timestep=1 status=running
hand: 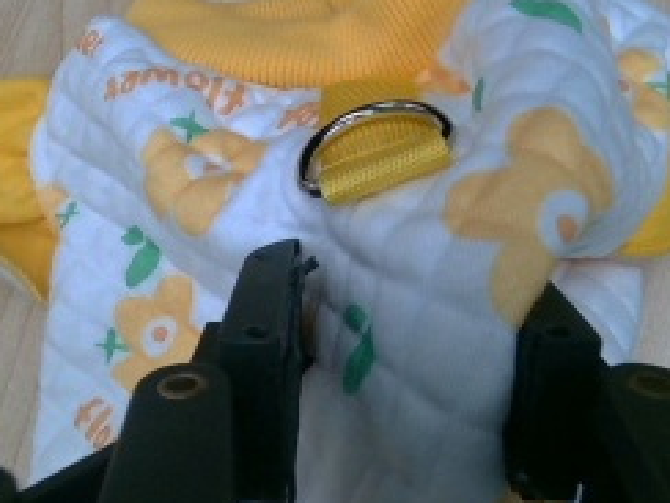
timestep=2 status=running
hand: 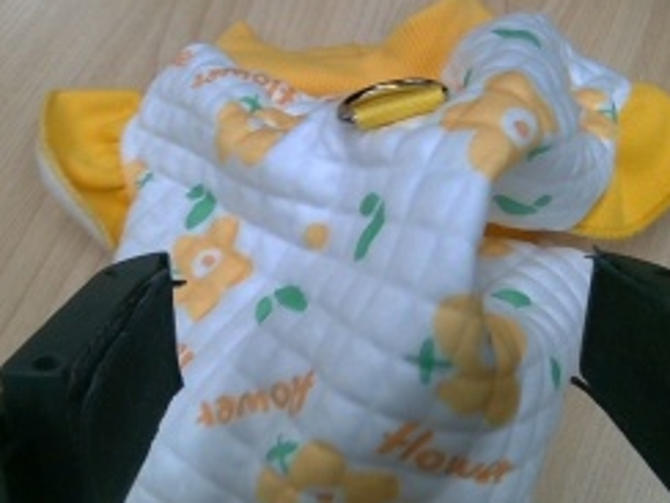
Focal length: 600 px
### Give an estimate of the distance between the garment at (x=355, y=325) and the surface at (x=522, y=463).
About 4.5 cm, straight-line.

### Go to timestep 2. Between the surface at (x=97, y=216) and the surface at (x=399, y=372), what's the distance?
Somewhere around 12.3 cm.

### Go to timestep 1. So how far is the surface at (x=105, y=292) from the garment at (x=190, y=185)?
Looks like 4.1 cm.

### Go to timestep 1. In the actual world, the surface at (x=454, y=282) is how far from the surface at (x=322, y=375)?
Straight line: 2.5 cm.

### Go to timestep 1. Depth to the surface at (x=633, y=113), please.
That's 10.9 cm.

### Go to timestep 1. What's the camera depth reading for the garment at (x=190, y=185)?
It's about 11.3 cm away.

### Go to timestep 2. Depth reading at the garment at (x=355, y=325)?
The camera is 11.7 cm from the garment at (x=355, y=325).

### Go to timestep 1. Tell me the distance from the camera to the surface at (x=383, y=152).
Around 8.2 cm.

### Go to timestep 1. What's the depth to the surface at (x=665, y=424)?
The camera is 6.3 cm from the surface at (x=665, y=424).

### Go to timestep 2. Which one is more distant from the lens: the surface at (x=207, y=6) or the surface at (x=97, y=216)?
Farther: the surface at (x=207, y=6)

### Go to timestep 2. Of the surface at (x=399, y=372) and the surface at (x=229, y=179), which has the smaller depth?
The surface at (x=399, y=372) is closest.

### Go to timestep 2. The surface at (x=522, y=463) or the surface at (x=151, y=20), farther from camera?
The surface at (x=151, y=20) is farther.

